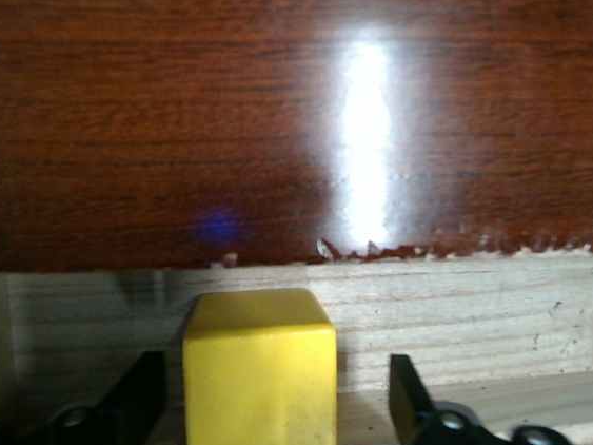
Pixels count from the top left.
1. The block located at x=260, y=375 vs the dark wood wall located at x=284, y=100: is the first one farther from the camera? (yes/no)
Yes.
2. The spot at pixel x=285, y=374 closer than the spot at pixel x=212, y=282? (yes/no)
Yes.
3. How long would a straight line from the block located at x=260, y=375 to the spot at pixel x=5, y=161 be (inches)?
My estimate is 3.7 in.
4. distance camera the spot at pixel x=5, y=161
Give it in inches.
3.3 in.
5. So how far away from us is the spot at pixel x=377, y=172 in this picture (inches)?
Around 3.7 in.
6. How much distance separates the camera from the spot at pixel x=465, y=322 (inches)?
7.9 in, roughly.
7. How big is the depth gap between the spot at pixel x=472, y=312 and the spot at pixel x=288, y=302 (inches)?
The gap is 1.4 in.
